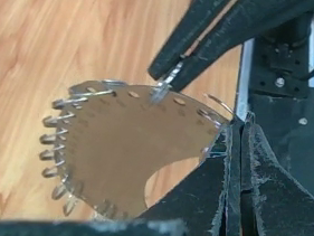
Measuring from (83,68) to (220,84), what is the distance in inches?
6.15

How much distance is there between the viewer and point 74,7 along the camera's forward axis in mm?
611

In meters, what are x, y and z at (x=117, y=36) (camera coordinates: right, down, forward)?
(-0.044, -0.098, 0.589)

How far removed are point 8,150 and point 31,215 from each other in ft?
0.241

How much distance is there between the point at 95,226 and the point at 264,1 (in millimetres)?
126

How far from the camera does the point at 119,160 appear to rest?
0.217 m

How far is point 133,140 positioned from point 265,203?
0.125 metres

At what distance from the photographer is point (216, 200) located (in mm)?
89

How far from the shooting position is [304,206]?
0.084 meters

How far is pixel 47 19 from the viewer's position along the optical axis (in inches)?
23.59

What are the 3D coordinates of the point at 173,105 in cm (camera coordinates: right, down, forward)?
(0.7, -0.5, 18.6)

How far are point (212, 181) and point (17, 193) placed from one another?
42.0 cm

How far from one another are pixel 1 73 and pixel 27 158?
0.109m

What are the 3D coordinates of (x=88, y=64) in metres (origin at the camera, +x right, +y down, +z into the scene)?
(-0.074, -0.062, 0.567)

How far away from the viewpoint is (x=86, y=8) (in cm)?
61.1

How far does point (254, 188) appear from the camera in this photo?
0.094 meters

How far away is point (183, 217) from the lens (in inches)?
3.23

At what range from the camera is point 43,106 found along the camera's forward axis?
21.20 inches
